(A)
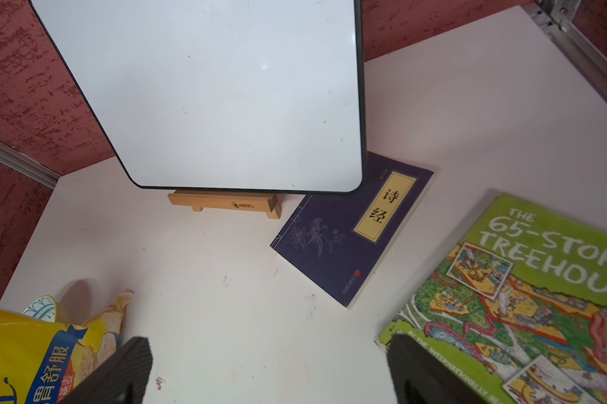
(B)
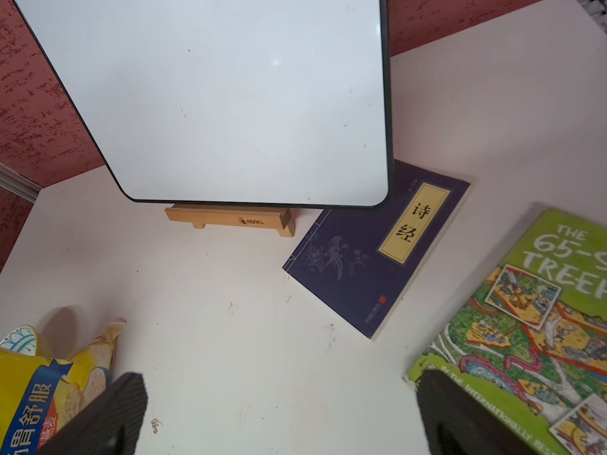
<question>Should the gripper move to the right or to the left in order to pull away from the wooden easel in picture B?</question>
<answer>right</answer>
